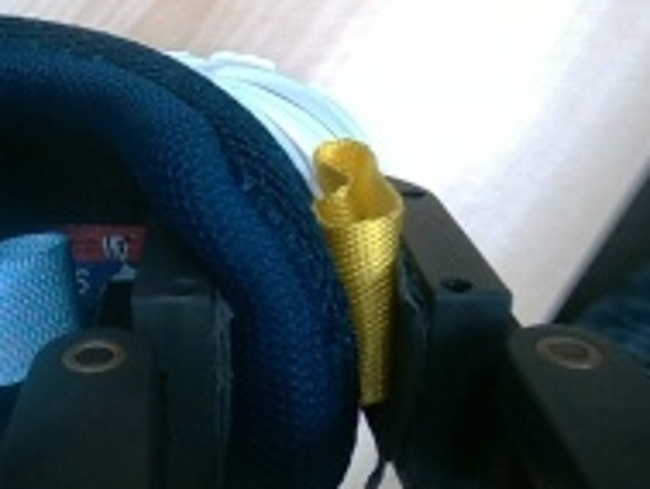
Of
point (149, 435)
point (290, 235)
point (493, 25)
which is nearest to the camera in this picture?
point (149, 435)

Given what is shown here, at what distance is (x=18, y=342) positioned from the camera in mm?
94

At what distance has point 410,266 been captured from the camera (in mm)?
92

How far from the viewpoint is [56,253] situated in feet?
0.312

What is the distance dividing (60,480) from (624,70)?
19.0cm

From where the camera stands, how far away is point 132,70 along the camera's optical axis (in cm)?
8.6

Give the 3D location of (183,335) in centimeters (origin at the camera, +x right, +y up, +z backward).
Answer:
(-1.6, -1.0, -8.1)

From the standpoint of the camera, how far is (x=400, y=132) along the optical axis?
0.623 ft

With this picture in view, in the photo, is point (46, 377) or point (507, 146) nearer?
point (46, 377)

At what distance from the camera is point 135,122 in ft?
0.275

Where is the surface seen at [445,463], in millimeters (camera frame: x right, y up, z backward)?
(14, -26, -89)

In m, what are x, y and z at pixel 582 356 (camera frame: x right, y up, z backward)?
(0.027, -0.012, -0.082)

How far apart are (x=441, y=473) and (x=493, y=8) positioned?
0.459 ft

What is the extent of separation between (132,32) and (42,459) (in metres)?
0.130

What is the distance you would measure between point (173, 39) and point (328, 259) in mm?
104

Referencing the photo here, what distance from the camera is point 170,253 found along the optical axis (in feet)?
0.290

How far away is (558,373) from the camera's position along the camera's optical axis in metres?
0.078

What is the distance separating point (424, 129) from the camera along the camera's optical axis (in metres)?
0.192

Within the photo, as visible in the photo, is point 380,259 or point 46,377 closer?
point 46,377

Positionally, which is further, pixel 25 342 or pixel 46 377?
pixel 25 342

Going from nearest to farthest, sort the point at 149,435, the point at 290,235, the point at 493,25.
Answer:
the point at 149,435 < the point at 290,235 < the point at 493,25

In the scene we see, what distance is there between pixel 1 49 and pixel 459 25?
13.5 cm

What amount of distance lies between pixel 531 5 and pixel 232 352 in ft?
0.488
